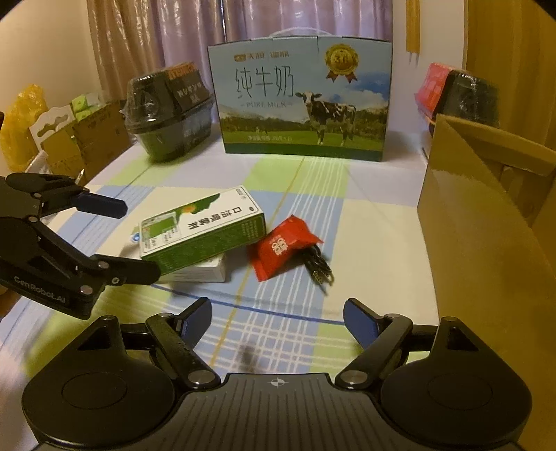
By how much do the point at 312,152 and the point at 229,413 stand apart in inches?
16.21

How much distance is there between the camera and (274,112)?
374mm

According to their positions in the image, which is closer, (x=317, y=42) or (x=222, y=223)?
(x=222, y=223)

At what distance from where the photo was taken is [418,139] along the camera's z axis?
0.46m

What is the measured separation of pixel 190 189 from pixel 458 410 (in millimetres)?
393

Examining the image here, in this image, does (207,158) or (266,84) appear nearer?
(266,84)

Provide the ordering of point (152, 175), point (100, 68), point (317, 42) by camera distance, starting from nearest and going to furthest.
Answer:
point (317, 42), point (152, 175), point (100, 68)

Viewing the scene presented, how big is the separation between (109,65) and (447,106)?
76.42 inches

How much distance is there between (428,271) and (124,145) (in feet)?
4.65

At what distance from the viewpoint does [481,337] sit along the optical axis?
0.11 m

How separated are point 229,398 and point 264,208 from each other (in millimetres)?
282

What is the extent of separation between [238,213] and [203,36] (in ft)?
4.45

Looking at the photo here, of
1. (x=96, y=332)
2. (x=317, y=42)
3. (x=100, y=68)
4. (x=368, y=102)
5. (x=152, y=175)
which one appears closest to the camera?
(x=96, y=332)

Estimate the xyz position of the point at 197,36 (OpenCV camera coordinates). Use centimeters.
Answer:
(-42.2, -108.9, 102.6)

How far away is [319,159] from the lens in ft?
1.33

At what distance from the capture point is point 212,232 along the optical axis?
0.715ft

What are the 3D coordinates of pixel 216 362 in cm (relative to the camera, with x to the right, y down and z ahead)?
(-4.7, 9.7, 18.6)

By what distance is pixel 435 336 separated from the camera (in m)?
0.07

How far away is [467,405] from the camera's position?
3.8 centimetres

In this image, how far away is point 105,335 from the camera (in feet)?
0.23

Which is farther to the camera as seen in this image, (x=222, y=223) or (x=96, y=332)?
(x=222, y=223)

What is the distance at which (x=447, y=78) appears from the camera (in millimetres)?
256

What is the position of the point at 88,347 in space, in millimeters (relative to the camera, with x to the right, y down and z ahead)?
(-60, 34, 62)
